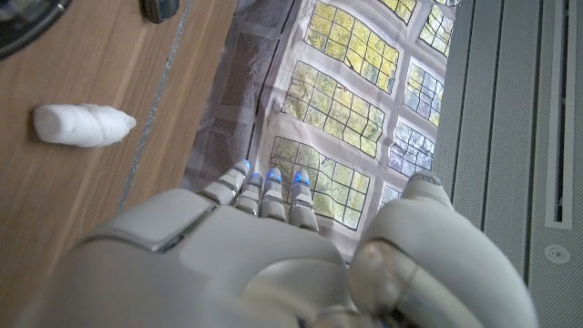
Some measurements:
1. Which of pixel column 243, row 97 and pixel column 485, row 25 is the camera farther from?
pixel column 485, row 25
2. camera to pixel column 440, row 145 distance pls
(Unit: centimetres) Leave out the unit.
160.8
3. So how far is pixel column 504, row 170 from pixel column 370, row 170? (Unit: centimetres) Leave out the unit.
109.2
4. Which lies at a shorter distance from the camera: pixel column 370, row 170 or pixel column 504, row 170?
pixel column 370, row 170
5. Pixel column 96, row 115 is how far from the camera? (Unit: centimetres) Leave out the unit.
17.4
